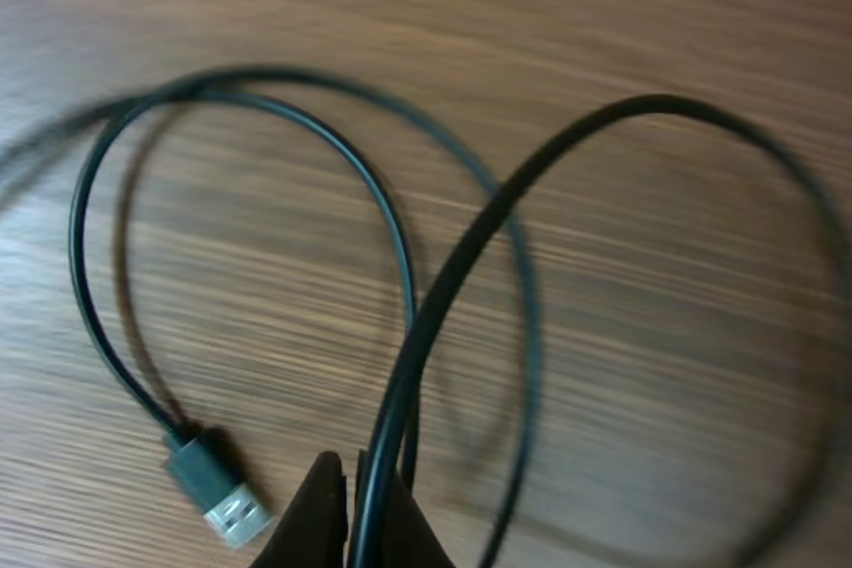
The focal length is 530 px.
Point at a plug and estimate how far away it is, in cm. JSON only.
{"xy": [209, 478], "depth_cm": 13.7}
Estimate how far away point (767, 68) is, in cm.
15.0
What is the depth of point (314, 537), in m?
0.064
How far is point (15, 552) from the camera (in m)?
0.140
